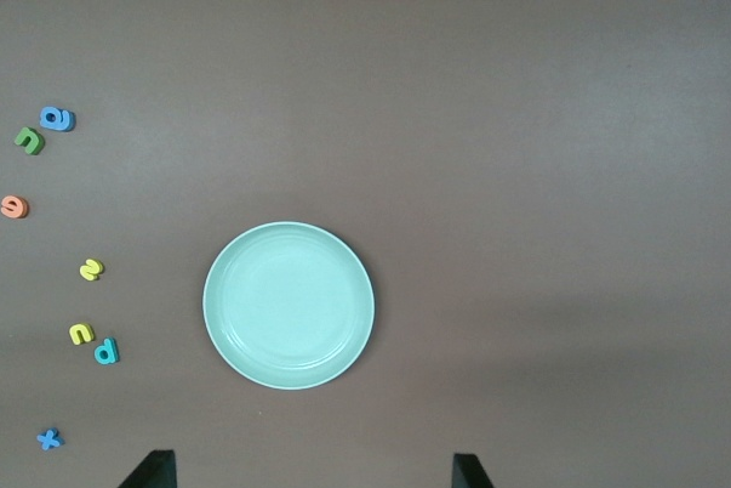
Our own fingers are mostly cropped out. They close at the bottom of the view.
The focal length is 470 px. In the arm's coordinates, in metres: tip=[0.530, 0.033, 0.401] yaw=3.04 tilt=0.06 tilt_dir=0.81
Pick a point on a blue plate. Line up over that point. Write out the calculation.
Blue plate: pixel (289, 294)
Going straight down, the gripper lands at: (349, 290)
Gap right in the image ≈ -0.072 m
Gap up in the image ≈ -0.005 m
Image right, in the arm's axes = (cos(yaw), sin(yaw)) = (cos(3.04), sin(3.04)) = (-0.995, 0.101)
Image up, in the arm's axes = (-sin(yaw), cos(yaw)) = (-0.101, -0.995)
Move = gap right × image right + gap up × image up = -0.072 × (-0.995, 0.101) + (-0.005) × (-0.101, -0.995) = (0.072, -0.002) m
Target = tip + move = (0.530, 0.033) + (0.072, -0.002) = (0.602, 0.031) m
Length of the move = √(0.072² + (-0.002)²) = 0.072 m
Already lined up (within 0.02 m)? 0.072 ≥ 0.02, so no
